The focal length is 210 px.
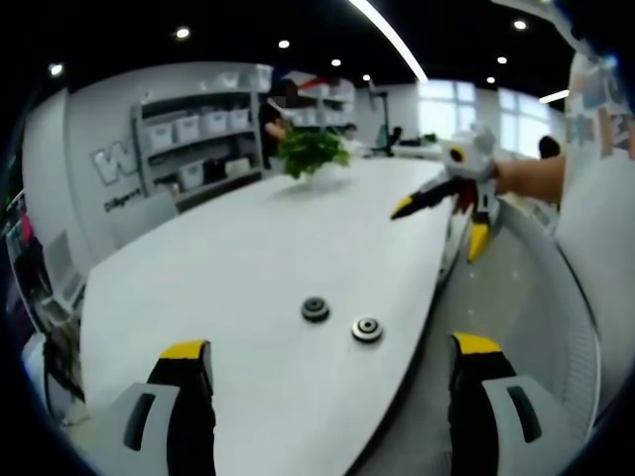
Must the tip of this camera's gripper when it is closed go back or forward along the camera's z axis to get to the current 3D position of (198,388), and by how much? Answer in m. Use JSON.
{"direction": "back", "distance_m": 0.055}

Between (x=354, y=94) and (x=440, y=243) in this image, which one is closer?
(x=440, y=243)

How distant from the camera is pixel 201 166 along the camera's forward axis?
1.929 metres

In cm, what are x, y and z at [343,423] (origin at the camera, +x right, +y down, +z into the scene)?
(2.0, 19.9, 16.9)

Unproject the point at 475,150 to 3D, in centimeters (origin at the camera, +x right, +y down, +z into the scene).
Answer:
(19.3, -12.0, 20.2)

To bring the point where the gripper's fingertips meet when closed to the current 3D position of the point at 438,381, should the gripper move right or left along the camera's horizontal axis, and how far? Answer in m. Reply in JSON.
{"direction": "right", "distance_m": 0.137}

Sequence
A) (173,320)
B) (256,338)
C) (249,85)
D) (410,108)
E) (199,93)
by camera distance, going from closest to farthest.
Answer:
(256,338) < (173,320) < (199,93) < (249,85) < (410,108)

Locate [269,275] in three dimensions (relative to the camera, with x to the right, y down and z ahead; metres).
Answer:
(-0.117, 0.066, 0.425)

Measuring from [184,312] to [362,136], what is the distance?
16.962 feet

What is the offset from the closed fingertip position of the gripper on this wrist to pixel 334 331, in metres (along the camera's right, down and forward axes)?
(0.010, 0.071, 0.174)

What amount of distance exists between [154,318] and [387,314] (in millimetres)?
456

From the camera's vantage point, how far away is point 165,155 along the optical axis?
178.8 cm

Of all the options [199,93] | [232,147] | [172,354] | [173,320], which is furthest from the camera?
[232,147]

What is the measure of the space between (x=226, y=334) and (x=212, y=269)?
0.725 feet

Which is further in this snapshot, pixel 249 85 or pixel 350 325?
pixel 249 85

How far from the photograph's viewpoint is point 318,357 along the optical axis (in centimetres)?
25.3

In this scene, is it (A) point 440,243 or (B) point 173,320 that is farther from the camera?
(A) point 440,243

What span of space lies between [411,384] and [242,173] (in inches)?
99.60

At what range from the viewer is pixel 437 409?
16.2 centimetres

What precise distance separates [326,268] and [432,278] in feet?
0.693

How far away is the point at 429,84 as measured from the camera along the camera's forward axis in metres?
3.368

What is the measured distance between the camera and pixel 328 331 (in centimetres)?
29.1

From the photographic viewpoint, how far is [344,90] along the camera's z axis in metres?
3.488

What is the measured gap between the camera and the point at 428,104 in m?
3.603

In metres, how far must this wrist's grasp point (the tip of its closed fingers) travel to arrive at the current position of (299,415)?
0.156

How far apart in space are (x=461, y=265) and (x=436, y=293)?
74 millimetres

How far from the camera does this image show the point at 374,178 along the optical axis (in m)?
1.092
